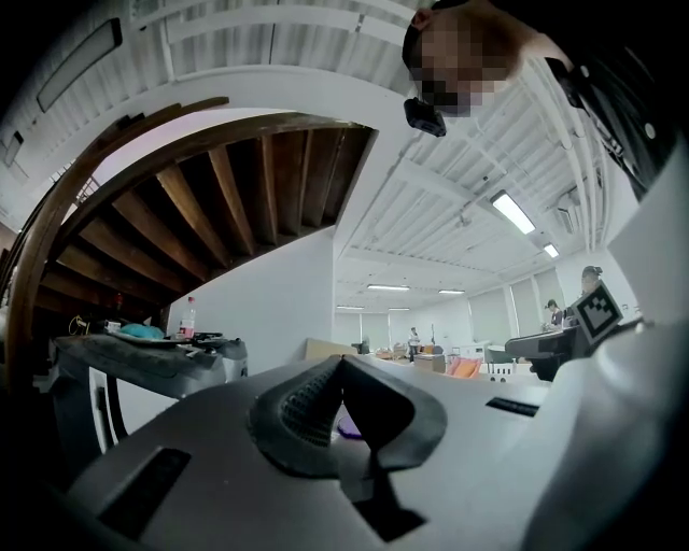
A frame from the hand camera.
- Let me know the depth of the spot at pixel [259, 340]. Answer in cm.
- around 141.7 cm
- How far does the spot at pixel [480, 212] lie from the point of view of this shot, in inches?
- around 57.1 in
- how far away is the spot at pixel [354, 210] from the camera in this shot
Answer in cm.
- around 158.2 cm
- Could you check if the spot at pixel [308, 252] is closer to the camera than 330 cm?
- yes
